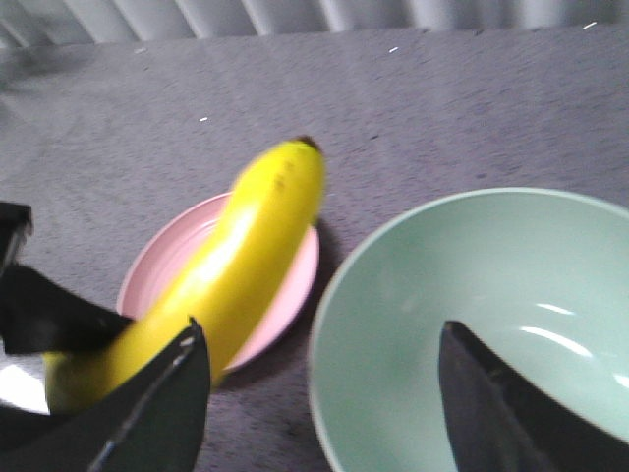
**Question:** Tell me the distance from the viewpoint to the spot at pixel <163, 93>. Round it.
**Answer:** Looks like 76 centimetres.

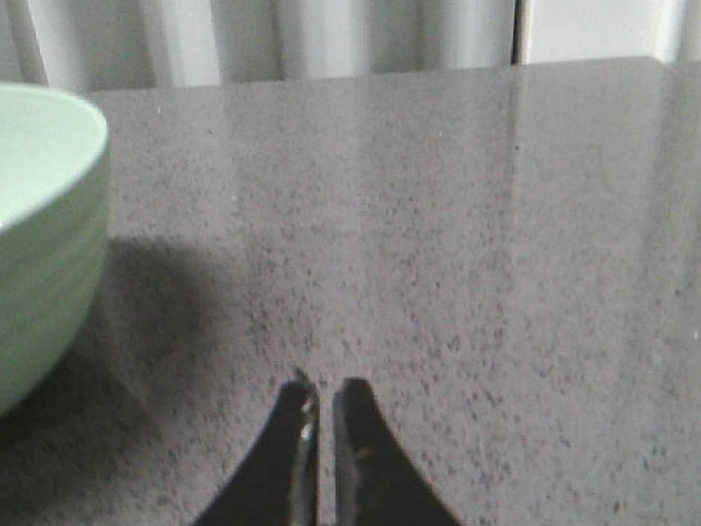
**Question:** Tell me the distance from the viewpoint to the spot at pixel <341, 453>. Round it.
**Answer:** Looks like 9 centimetres.

